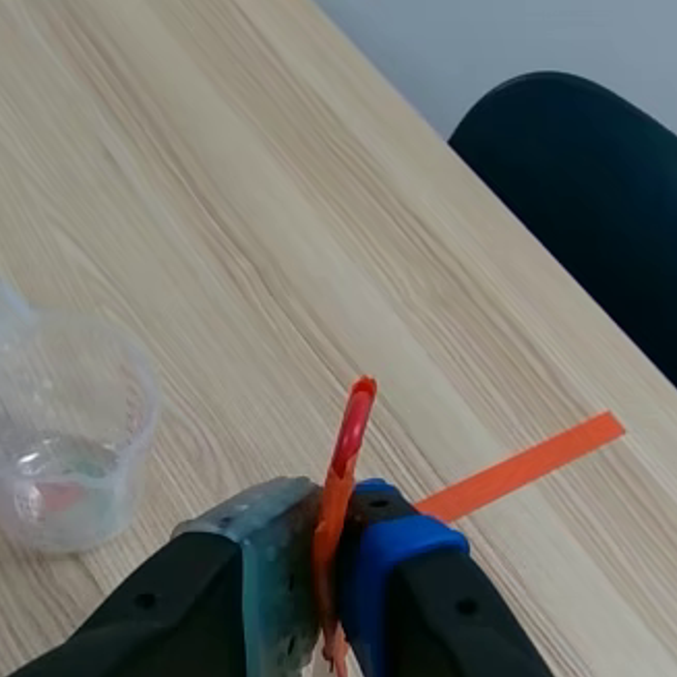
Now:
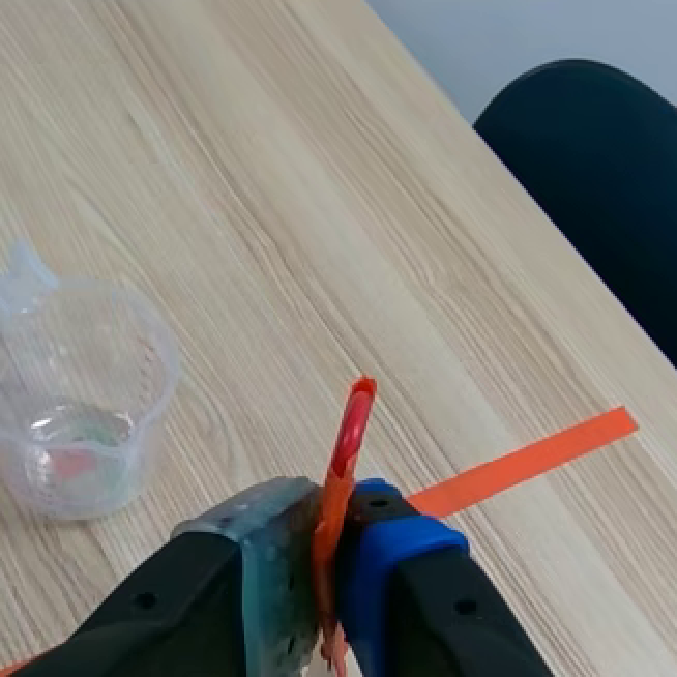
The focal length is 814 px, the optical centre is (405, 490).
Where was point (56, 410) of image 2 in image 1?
[44, 444]
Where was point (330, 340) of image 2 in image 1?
[314, 360]
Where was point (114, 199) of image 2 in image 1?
[94, 232]
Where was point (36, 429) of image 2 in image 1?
[24, 464]
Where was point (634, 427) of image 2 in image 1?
[621, 431]
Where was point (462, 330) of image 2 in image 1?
[445, 343]
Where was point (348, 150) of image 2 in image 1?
[325, 171]
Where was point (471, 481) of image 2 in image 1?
[460, 492]
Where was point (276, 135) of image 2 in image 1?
[252, 161]
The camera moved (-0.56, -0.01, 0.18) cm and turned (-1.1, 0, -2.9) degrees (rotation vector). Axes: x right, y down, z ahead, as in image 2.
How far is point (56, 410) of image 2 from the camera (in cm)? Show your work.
Same point in image 1: (44, 444)
Lens distortion: small
Corrected for the turn = (44, 444) rotated by (1.1, 0, 2.9) degrees = (47, 410)
Parallax in x = 47 - 56 = -9 px, too small to triangulate
Depth ≈ 42.5 cm
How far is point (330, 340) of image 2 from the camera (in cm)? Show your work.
Same point in image 1: (314, 360)
Lens distortion: small
Corrected for the turn = (314, 360) rotated by (1.1, 0, 2.9) degrees = (321, 339)
Parallax in x = 321 - 330 = -9 px, too small to triangulate
Depth ≈ 49.8 cm
